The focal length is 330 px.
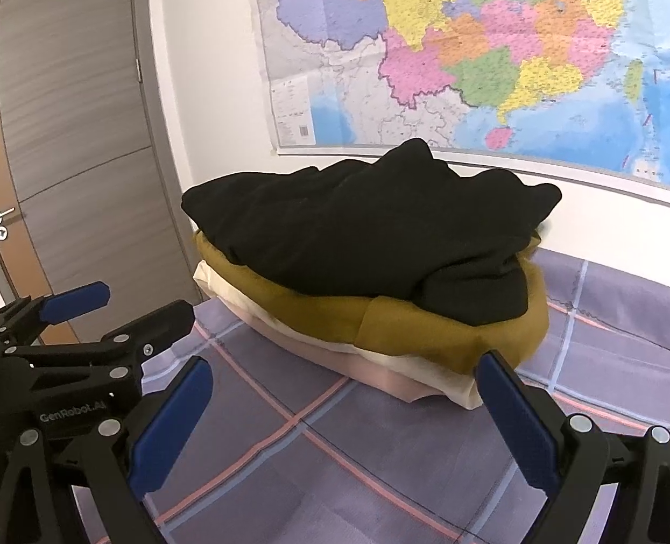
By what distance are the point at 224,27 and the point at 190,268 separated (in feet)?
3.381

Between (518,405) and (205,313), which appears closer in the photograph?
(518,405)

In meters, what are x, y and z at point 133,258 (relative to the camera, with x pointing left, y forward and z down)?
(0.843, 1.204, -0.050)

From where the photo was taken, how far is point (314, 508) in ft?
0.625

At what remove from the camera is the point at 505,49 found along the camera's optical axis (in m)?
0.280

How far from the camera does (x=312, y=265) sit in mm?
256

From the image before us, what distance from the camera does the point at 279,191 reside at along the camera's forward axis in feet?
1.239

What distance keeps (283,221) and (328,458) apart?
0.213 metres

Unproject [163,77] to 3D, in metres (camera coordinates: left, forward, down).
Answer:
(0.717, 1.069, -0.796)

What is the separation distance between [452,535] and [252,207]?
35.9 centimetres

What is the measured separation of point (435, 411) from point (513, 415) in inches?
7.30

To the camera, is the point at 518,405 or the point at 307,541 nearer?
the point at 518,405

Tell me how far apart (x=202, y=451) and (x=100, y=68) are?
1403 millimetres

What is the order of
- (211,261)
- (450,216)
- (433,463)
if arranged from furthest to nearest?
(211,261), (450,216), (433,463)

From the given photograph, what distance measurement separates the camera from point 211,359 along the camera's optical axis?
0.347 meters

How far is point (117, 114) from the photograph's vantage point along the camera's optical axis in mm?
1000

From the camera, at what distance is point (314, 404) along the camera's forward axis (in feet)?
0.916

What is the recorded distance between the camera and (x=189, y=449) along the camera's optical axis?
0.244m

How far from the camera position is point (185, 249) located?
1.370m

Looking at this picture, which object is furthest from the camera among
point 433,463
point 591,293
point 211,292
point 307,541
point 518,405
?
point 211,292

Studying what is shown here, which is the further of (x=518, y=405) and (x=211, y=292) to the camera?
(x=211, y=292)

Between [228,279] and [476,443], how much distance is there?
1.014 feet

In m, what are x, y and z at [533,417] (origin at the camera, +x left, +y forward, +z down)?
(-0.051, 0.069, 0.039)
